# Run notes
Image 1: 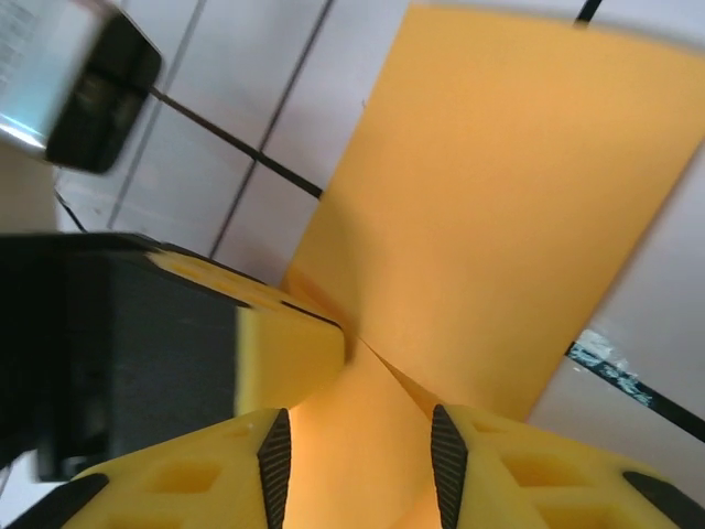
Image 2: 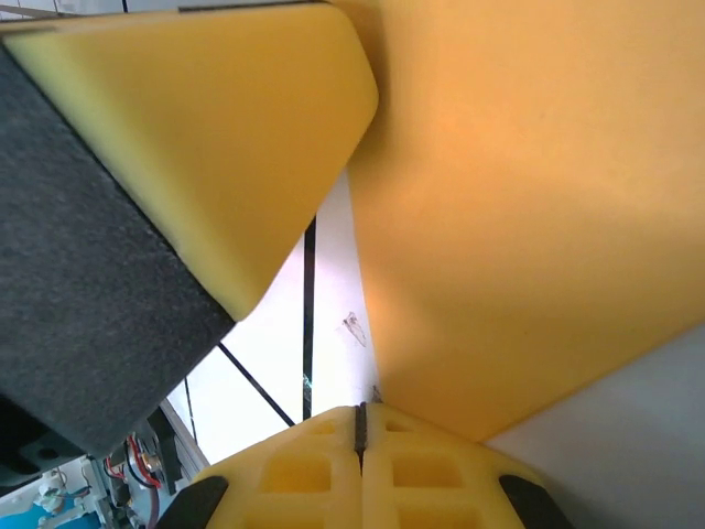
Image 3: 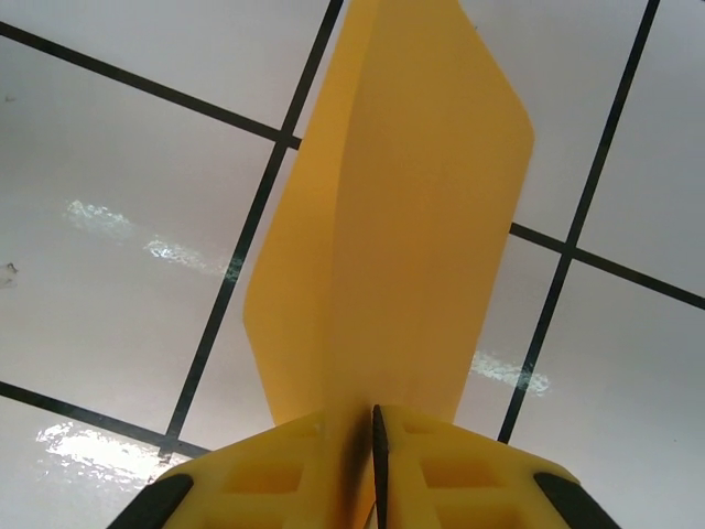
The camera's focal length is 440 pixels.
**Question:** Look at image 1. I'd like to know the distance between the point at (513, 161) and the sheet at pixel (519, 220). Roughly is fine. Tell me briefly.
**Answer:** Around 17 mm.

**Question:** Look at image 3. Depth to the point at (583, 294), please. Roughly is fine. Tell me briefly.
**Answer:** Maybe 144 mm.

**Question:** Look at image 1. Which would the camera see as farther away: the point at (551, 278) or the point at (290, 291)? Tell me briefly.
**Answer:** Farther: the point at (290, 291)

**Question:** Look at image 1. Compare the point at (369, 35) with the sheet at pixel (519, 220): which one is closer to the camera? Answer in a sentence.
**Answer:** It looks like the sheet at pixel (519, 220) is nearer.

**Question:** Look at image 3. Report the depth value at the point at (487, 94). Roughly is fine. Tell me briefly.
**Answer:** 140 mm.

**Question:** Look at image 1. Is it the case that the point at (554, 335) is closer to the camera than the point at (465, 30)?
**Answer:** Yes

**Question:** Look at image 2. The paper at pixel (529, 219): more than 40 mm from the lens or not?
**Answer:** Yes

